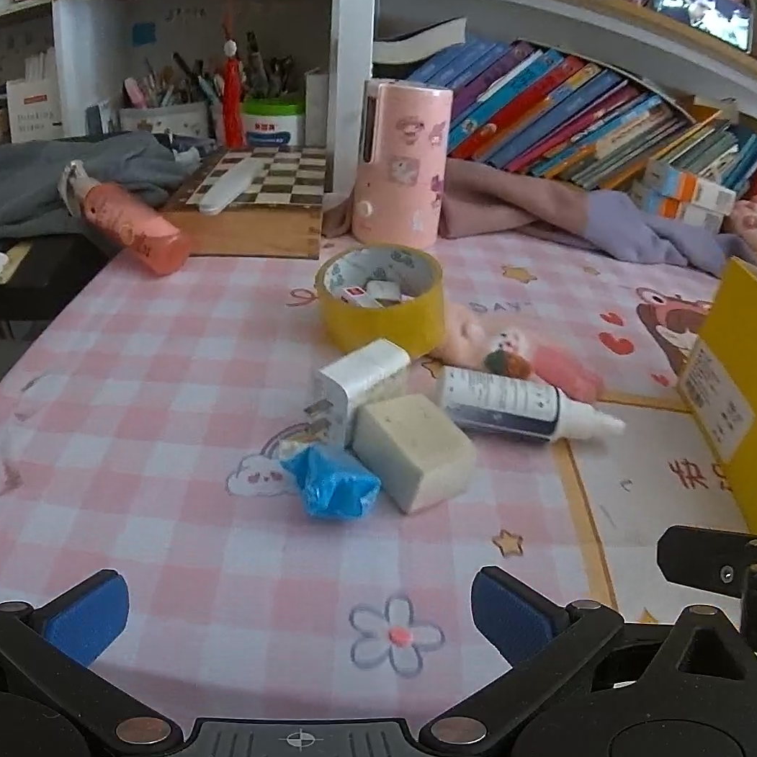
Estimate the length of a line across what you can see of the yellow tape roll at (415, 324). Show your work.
Actual size ≈ 8.0 cm
Opposite edges: (318, 301), (444, 301)
Size in pixels = 444 − 318 = 126 px
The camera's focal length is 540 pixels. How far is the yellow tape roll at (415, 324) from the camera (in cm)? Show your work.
Distance from the camera = focal length × actual size ÷ size in pixels = 540 × 8.0 ÷ 126 = 34.3 cm
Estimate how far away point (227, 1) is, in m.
0.664
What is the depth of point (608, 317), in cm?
42.2
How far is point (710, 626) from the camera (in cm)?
7.3
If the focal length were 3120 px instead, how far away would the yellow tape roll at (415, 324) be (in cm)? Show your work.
Distance from the camera = focal length × actual size ÷ size in pixels = 3120 × 8.0 ÷ 126 = 198.1 cm
